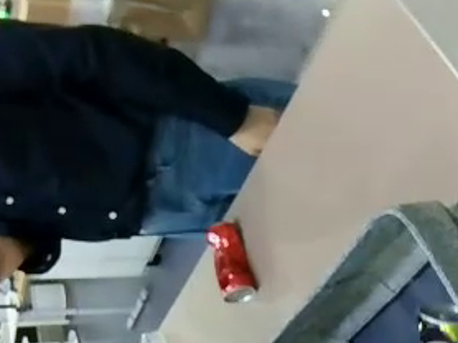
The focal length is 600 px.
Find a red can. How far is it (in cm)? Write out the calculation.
Location: (236, 276)
Opposite edges: (219, 225), (243, 300)
Apparent size = √((243 − 219)² + (300 − 225)²) = 79 px
Physical size ≈ 12.6 cm
Distance from the camera = focal length × physical size / apparent size = 600 × 12.6 / 79 = 95.7 cm
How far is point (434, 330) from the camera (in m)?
0.536
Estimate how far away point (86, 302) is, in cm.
484.0
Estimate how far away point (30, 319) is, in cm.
493.2
